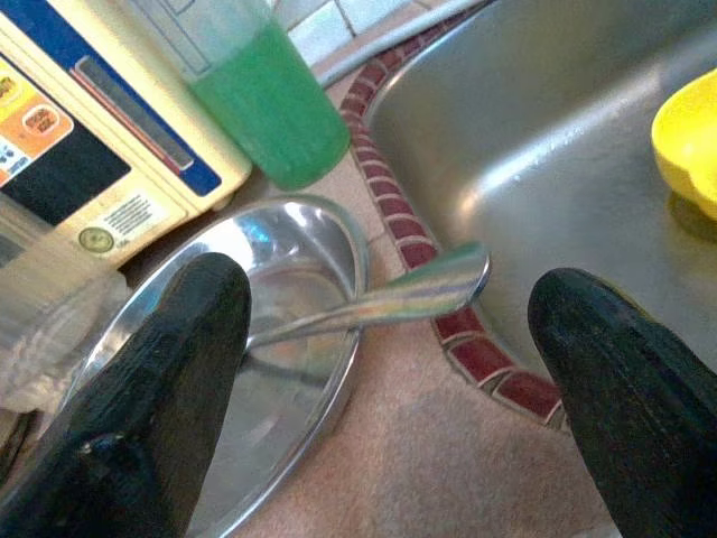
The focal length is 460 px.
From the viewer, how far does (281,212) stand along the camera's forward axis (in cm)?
20.8

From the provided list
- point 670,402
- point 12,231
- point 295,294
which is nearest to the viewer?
point 670,402

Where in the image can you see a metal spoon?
(369,304)

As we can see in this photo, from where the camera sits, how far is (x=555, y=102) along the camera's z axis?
37.7cm

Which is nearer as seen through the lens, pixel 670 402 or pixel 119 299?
pixel 670 402

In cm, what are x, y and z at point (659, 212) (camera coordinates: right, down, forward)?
(21.1, -4.0, 31.7)

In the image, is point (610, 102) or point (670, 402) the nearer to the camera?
point (670, 402)

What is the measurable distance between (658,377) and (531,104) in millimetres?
358

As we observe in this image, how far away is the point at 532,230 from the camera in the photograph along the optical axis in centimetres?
36.2

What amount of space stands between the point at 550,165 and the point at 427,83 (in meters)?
0.134

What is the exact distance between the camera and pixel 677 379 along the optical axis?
0.063 m

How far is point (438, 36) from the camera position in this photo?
33.0cm

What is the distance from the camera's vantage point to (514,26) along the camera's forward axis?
0.333 meters

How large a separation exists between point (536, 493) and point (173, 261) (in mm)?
183

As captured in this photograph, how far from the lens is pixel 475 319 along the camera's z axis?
0.164 m

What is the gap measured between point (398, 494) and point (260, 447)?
64 millimetres

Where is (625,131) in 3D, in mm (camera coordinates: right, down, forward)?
(219, -114, 372)

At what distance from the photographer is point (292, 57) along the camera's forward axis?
0.243 m
